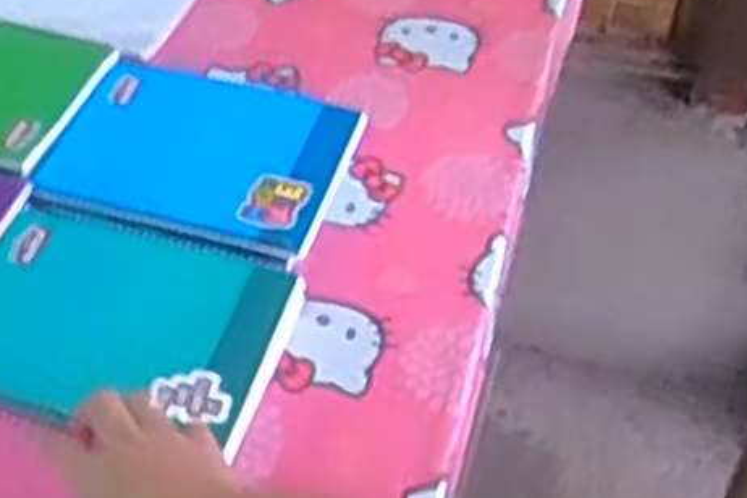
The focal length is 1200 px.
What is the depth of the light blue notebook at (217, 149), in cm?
83.3
